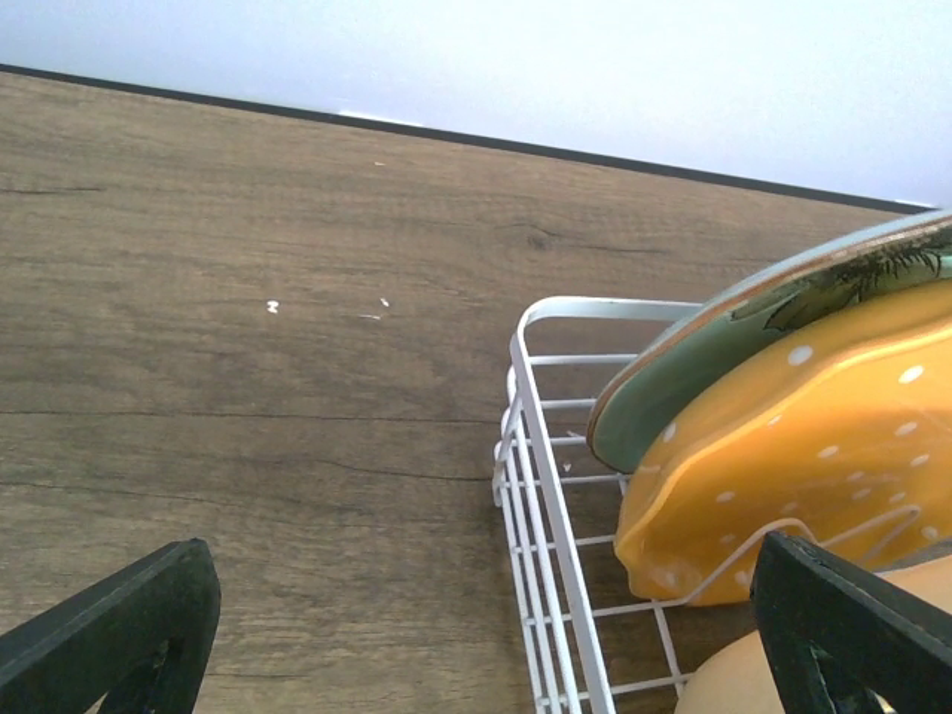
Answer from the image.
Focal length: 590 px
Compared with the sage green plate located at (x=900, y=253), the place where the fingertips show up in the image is lower.
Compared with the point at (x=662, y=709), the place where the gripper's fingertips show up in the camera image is higher.
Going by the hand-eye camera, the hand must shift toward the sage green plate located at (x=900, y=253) up.
